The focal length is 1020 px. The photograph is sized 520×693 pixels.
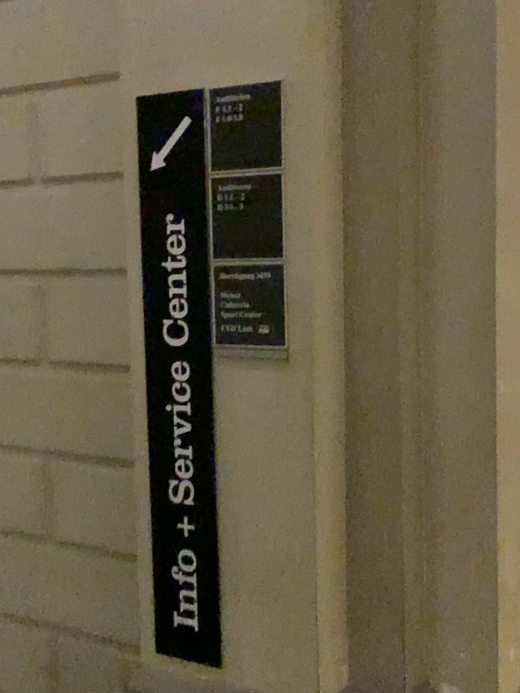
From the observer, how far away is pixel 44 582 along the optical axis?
3182 mm

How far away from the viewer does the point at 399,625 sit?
272cm

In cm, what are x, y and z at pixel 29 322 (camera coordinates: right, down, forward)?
(-71, -7, 310)

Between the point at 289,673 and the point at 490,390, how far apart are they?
872 mm

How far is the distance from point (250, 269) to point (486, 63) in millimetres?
784

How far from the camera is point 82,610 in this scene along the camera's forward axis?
3.11m

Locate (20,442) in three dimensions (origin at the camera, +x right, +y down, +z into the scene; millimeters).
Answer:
(-753, 303, 3175)

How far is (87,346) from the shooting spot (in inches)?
118

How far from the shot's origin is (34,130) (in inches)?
119

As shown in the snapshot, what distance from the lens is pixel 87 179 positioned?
2939mm

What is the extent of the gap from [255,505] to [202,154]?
34.9 inches

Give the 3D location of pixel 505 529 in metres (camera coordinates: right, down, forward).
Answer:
(0.62, 0.46, 2.65)

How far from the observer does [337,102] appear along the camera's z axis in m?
2.52

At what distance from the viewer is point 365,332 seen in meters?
2.62

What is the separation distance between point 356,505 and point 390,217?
74 cm

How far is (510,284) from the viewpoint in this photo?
2.60 m
